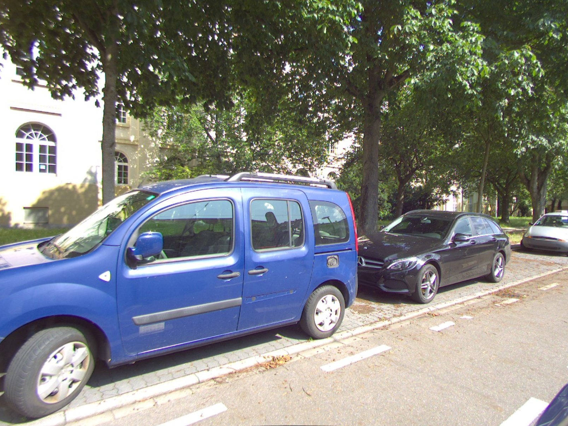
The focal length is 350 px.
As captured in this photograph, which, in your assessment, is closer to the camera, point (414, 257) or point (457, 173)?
point (414, 257)

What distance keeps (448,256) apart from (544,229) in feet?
28.8

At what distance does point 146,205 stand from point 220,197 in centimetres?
70

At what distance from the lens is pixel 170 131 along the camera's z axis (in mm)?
26110

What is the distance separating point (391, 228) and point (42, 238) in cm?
609

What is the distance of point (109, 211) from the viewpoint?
13.4 ft

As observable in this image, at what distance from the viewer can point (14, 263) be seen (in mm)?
2719

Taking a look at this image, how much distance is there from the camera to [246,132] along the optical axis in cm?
1120

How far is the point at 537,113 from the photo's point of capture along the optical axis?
1049 centimetres

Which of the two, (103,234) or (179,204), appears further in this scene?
(179,204)

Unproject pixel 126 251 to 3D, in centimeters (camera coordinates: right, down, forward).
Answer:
(-124, 29, 282)

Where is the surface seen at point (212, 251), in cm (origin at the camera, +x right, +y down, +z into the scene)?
(-79, 41, 394)

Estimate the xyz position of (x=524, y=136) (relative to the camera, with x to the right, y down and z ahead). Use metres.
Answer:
(7.73, -2.36, 11.05)

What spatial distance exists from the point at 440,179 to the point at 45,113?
26359 millimetres

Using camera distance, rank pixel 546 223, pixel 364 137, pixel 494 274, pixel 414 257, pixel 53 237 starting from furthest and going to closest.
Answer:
1. pixel 546 223
2. pixel 364 137
3. pixel 494 274
4. pixel 414 257
5. pixel 53 237

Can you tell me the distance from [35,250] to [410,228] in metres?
7.14

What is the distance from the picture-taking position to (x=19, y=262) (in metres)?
2.72

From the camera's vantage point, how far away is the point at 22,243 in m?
3.64

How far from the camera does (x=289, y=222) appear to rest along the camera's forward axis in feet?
12.8

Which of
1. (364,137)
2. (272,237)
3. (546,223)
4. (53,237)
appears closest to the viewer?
(53,237)

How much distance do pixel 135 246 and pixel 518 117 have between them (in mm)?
12614

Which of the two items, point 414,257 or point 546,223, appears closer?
point 414,257

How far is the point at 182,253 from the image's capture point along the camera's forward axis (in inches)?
182
